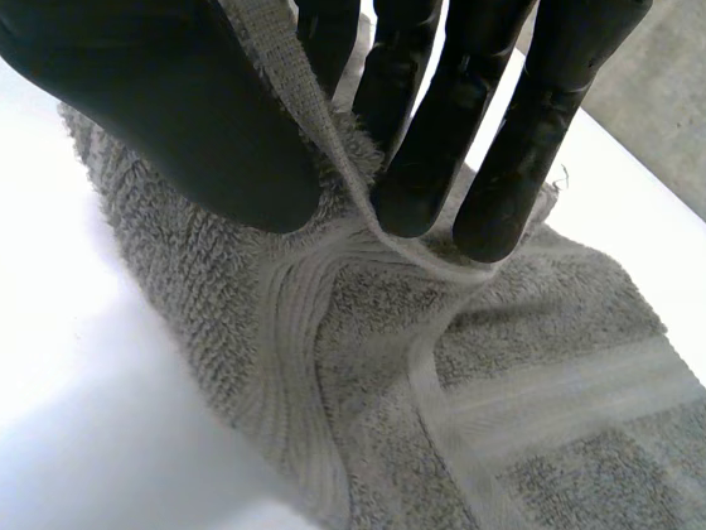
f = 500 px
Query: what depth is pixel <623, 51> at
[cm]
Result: 60.1
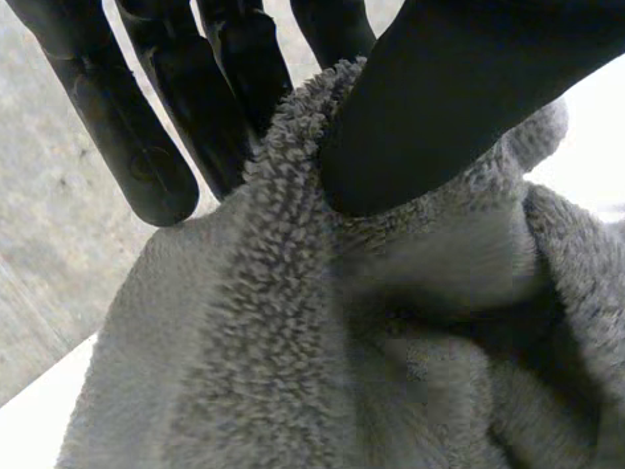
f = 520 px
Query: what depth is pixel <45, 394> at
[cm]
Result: 48.2
